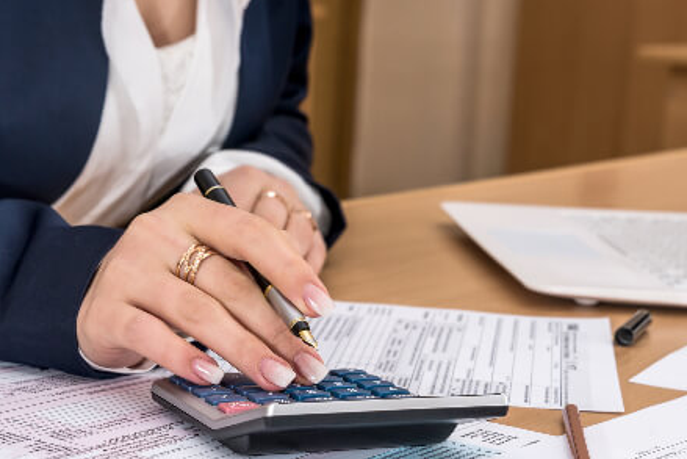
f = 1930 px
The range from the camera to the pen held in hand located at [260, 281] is 934 millimeters.
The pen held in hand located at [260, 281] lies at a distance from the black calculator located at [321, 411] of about 129 millimeters.
